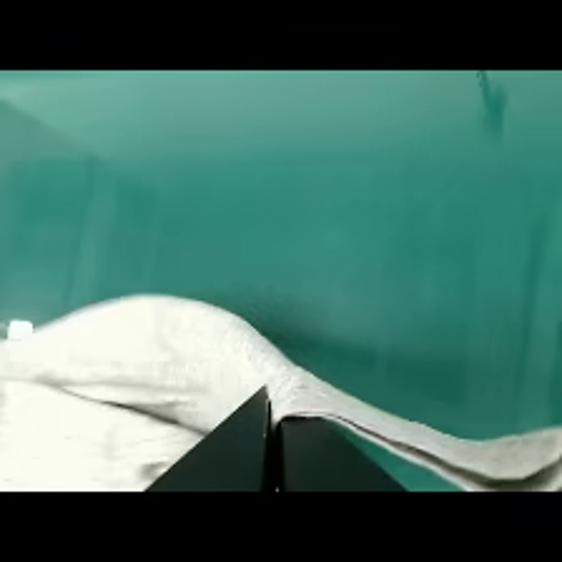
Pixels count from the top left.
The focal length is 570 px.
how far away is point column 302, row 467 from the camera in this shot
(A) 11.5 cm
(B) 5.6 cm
A
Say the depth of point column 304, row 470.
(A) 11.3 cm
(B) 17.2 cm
A
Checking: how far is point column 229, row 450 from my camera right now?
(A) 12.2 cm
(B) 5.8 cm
A
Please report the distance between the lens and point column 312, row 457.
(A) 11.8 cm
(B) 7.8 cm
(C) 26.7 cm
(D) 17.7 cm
A
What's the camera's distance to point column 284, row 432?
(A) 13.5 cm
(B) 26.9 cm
A
